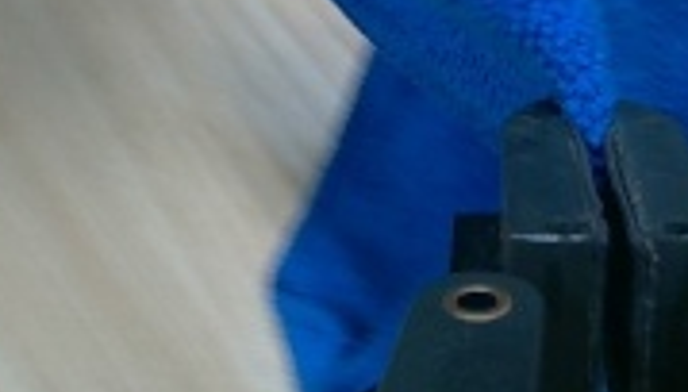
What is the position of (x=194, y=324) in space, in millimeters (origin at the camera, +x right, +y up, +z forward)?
(-34, -30, 211)

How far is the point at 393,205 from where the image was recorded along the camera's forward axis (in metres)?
0.210

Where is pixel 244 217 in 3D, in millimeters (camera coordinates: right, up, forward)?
(-24, -5, 225)

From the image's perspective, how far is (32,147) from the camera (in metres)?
0.248

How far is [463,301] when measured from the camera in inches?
2.82

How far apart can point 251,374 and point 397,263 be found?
41 millimetres

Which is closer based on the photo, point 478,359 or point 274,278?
point 478,359

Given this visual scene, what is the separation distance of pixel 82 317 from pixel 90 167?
0.044 m

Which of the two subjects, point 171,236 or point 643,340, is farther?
point 171,236

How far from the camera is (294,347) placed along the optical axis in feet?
0.648

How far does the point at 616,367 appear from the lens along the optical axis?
0.263ft

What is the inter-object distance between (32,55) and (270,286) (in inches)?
4.49

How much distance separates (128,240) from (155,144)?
3.0 cm

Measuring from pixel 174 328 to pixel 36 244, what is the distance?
0.046m

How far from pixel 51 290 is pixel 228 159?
0.171 ft

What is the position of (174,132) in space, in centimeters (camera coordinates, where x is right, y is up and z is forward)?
(-4.5, 1.8, 24.3)

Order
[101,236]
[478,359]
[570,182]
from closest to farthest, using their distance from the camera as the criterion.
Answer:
[478,359]
[570,182]
[101,236]

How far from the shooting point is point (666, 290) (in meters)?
0.071

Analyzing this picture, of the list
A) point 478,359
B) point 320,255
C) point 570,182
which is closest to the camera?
point 478,359

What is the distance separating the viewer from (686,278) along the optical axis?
71mm

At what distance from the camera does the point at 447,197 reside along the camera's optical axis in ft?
0.675

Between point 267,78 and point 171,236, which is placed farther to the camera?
point 267,78

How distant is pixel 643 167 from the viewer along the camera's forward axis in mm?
84
